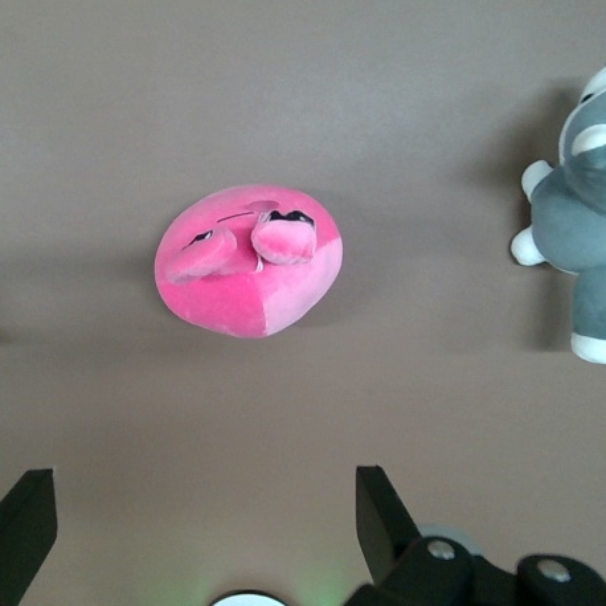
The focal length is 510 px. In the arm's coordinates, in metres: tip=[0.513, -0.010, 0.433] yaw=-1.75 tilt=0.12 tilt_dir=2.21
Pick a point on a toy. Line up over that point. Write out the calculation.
Toy: at (250, 259)
Where the gripper would land: (251, 292)
Offset right in the image ~ 0.000 m
Offset up in the image ~ 0.029 m
Image right, in the arm's axes = (cos(yaw), sin(yaw)) = (cos(-1.75), sin(-1.75)) = (-0.178, -0.984)
Image up, in the arm's axes = (-sin(yaw), cos(yaw)) = (0.984, -0.178)
Move = offset right * image right + offset up * image up = 0.000 * (-0.178, -0.984) + 0.029 * (0.984, -0.178) = (0.029, -0.005) m
New position = tip + move = (0.513, -0.010) + (0.029, -0.005) = (0.542, -0.015) m
Distance to move = sqrt(0.029**2 + (-0.005)**2) = 0.029 m
Lined up to begin with (within 0.02 m)? 0.029 >= 0.02, so no
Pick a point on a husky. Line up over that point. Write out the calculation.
Husky: at (593, 196)
Where the gripper would land: (251, 292)
Offset right in the image ~ 0.297 m
Offset up in the image ~ 0.079 m
Image right, in the arm's axes = (cos(yaw), sin(yaw)) = (cos(-1.75), sin(-1.75)) = (-0.178, -0.984)
Image up, in the arm's axes = (-sin(yaw), cos(yaw)) = (0.984, -0.178)
Move = offset right * image right + offset up * image up = 0.297 * (-0.178, -0.984) + 0.079 * (0.984, -0.178) = (0.025, -0.306) m
New position = tip + move = (0.513, -0.010) + (0.025, -0.306) = (0.538, -0.316) m
Distance to move = sqrt(0.025**2 + (-0.306)**2) = 0.307 m
Lined up to begin with (within 0.02 m)? 0.307 >= 0.02, so no
